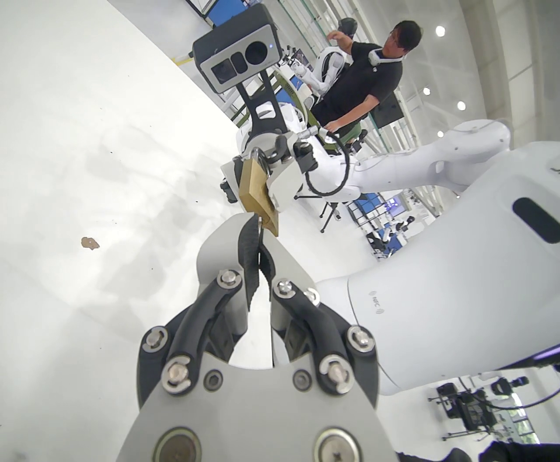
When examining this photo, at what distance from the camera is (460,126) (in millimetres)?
403

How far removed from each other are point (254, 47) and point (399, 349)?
1.338ft

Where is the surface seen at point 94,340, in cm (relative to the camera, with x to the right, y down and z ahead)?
(-12.7, 8.0, 14.8)

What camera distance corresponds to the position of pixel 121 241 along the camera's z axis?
20.3cm

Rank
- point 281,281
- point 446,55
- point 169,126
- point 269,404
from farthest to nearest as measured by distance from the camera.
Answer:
point 446,55
point 169,126
point 281,281
point 269,404

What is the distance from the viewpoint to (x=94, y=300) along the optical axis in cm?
16.1

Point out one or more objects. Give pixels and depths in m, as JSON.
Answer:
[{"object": "lock", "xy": [256, 192], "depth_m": 0.123}]

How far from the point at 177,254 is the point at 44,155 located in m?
0.158

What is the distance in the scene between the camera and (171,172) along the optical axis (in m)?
0.311

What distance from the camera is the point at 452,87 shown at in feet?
12.634

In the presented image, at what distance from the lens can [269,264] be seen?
10.4 centimetres

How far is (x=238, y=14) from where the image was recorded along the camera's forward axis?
0.487 ft

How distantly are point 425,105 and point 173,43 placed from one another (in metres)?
5.088

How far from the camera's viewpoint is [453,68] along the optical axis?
11.887 ft

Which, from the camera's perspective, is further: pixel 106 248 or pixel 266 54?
pixel 106 248

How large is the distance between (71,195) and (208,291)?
0.197 m

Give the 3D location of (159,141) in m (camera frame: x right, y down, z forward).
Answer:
(-0.167, -0.146, 0.325)

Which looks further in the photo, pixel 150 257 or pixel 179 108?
pixel 179 108
